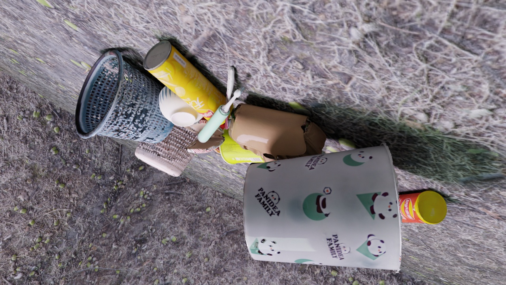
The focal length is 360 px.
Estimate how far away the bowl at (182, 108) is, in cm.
85.7
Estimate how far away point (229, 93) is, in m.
0.73
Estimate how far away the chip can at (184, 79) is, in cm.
75.6
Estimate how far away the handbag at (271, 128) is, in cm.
76.7
